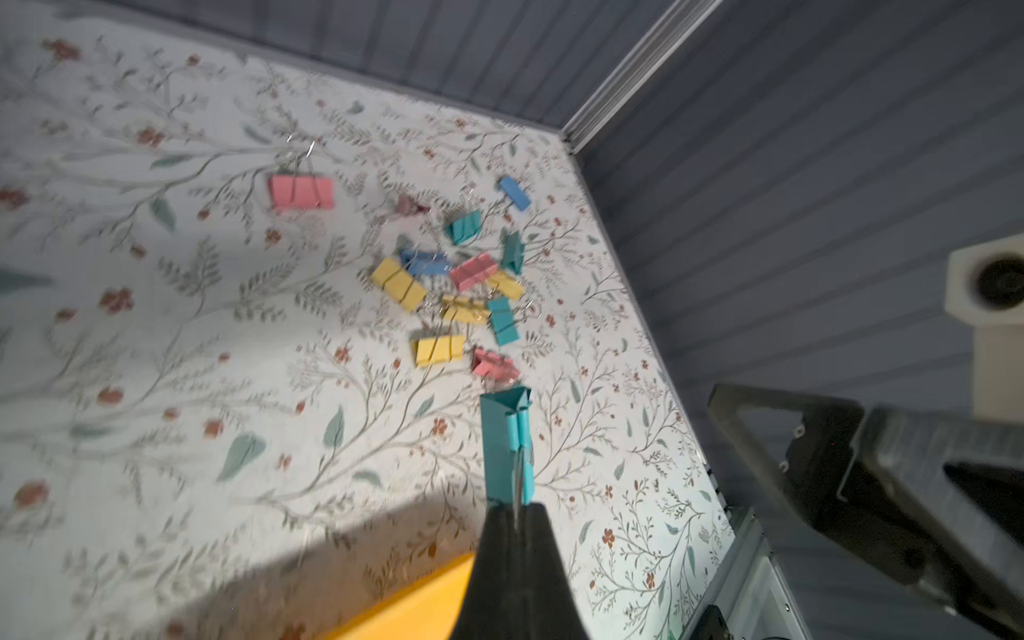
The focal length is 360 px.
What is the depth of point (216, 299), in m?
0.27
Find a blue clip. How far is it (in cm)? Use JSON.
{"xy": [496, 428], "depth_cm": 9.7}
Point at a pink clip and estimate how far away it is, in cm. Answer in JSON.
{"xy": [478, 268], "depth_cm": 40.6}
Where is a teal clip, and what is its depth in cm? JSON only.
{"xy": [464, 230], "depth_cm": 43.0}
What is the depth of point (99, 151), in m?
0.26
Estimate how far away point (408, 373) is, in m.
0.34
